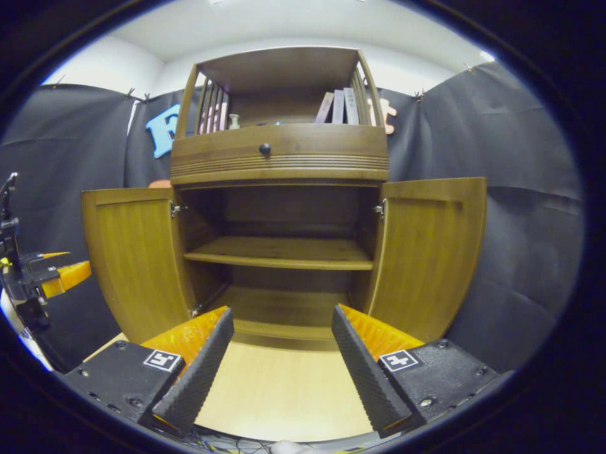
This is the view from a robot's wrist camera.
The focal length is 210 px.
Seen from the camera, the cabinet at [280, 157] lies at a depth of 0.432 metres.
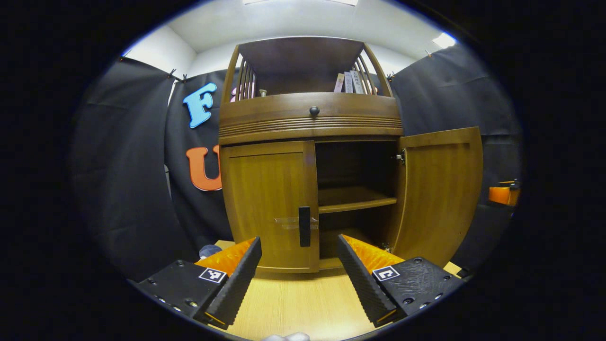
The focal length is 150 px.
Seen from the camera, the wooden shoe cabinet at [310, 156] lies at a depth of 0.375 metres.
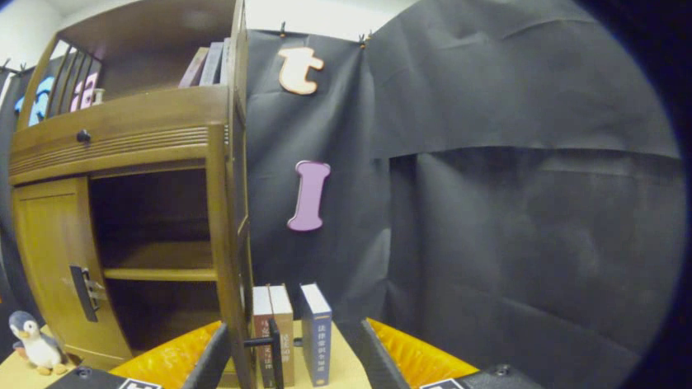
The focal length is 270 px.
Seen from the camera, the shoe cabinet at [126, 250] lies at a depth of 0.473 metres.
